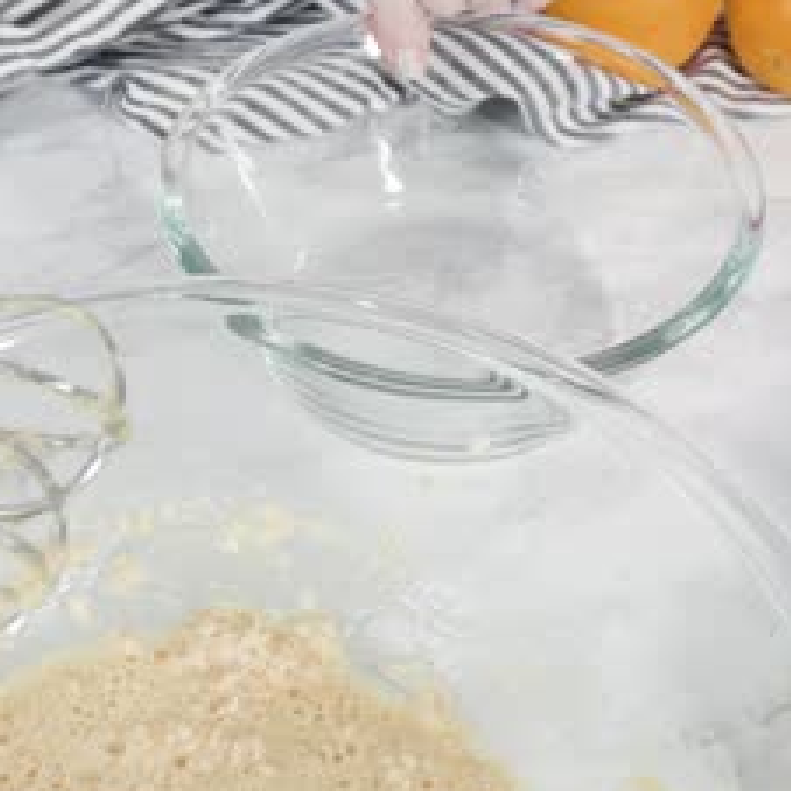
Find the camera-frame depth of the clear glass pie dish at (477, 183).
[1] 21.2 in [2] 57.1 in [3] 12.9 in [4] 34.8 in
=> [4] 34.8 in
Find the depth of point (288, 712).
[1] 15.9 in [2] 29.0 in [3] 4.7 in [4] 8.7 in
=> [2] 29.0 in
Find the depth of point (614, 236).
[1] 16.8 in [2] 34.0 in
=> [2] 34.0 in
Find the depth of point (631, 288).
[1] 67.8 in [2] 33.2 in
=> [2] 33.2 in
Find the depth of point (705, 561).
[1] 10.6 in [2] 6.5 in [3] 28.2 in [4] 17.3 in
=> [3] 28.2 in
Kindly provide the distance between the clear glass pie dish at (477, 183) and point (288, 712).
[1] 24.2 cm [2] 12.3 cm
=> [1] 24.2 cm
